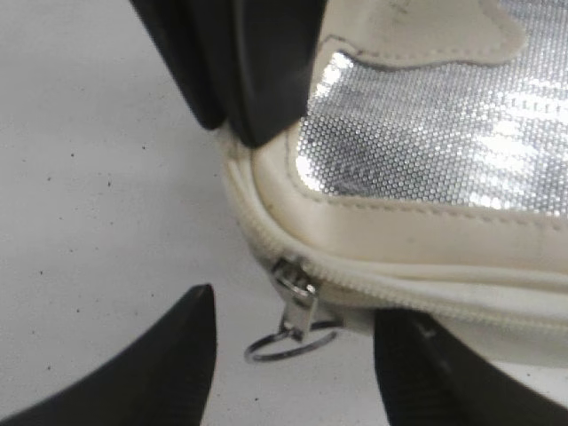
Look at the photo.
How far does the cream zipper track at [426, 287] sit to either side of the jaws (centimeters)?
right by 2.8 centimeters

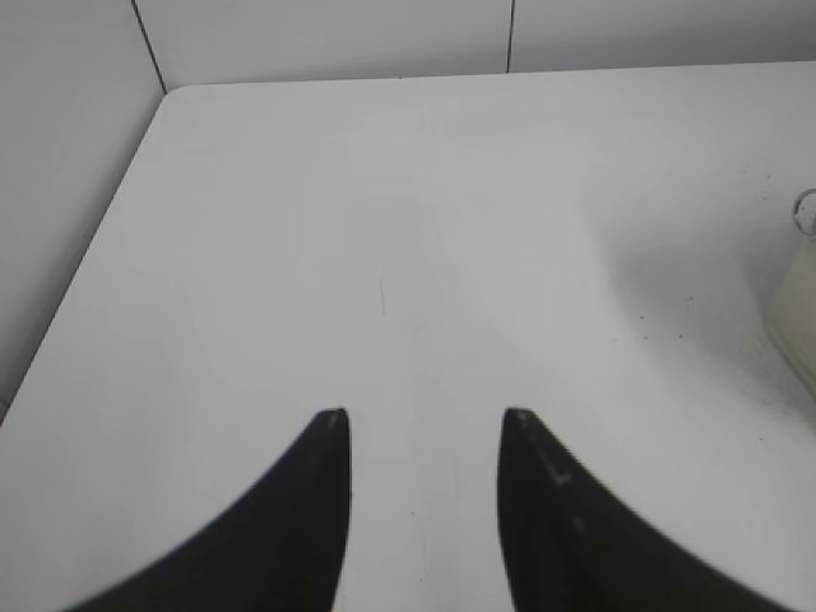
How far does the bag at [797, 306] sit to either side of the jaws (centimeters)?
right by 23.7 centimeters

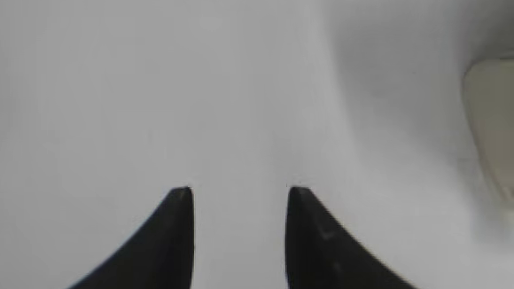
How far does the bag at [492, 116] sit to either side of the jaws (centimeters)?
right by 20.0 centimeters

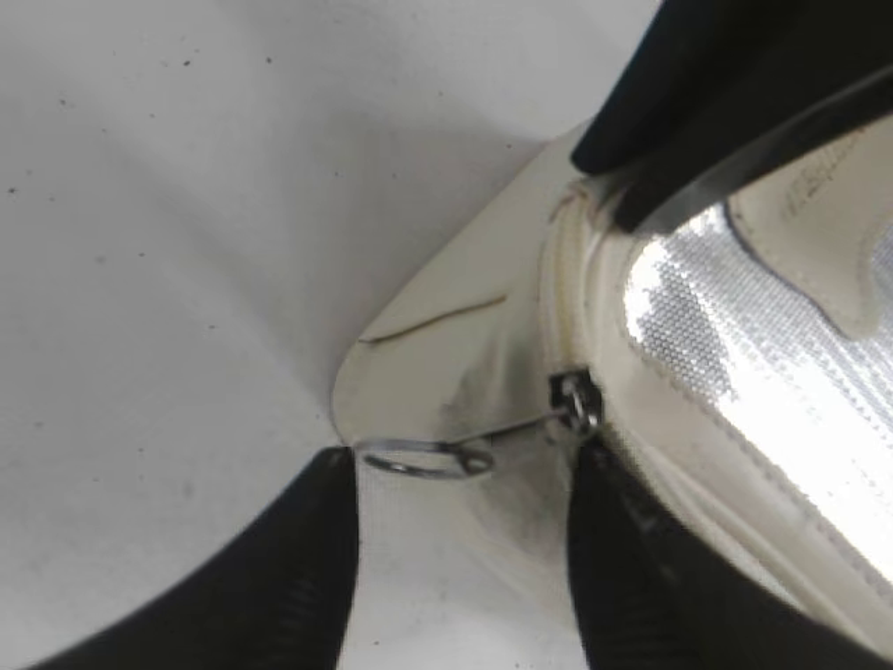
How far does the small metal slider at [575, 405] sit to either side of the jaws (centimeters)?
right by 1.9 centimeters

